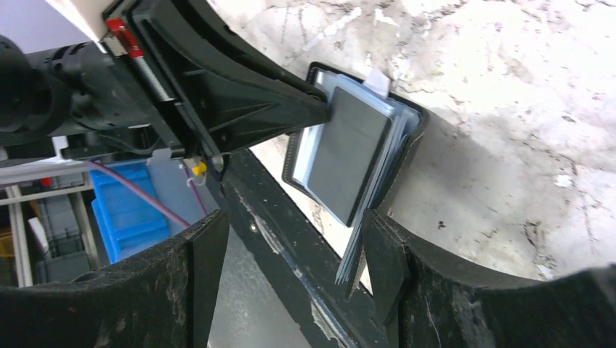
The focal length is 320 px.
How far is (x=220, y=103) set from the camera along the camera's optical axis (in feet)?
0.629

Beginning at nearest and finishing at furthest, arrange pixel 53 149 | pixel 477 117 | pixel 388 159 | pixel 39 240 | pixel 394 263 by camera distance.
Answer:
pixel 394 263 → pixel 477 117 → pixel 388 159 → pixel 53 149 → pixel 39 240

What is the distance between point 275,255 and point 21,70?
25.9 cm

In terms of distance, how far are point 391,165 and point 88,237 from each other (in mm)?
2353

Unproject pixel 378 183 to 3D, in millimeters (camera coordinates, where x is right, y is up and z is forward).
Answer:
(42, -4, 196)

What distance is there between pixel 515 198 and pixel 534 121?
1.49 inches

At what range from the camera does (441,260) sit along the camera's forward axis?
3.32 inches

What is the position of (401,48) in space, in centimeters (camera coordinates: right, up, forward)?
(5.3, 7.5, 18.4)

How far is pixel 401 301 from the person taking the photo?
0.304 feet

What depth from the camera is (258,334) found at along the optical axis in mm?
433

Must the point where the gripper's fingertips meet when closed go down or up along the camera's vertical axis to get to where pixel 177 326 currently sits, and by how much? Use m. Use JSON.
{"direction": "down", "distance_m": 0.025}

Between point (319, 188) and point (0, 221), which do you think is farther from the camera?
point (0, 221)

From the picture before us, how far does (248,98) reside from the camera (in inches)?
7.52

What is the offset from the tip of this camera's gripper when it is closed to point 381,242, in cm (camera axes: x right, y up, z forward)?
(3.3, -0.6, -3.4)

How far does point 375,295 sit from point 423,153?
96 millimetres

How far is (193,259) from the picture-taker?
0.101 metres

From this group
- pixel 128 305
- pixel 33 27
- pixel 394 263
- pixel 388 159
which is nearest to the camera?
pixel 128 305

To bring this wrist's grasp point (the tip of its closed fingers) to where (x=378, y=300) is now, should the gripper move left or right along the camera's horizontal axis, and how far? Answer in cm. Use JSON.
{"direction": "right", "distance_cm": 3.3}

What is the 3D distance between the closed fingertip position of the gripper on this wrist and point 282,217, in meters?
0.179

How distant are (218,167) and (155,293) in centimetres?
33.7

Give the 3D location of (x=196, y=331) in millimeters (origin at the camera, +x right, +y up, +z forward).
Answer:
(-38, -52, 104)

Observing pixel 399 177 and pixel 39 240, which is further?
pixel 39 240

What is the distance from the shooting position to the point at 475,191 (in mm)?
168

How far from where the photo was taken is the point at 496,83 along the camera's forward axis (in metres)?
0.150

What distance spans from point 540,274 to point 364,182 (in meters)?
0.103

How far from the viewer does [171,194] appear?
0.630 m

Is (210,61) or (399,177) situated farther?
(399,177)
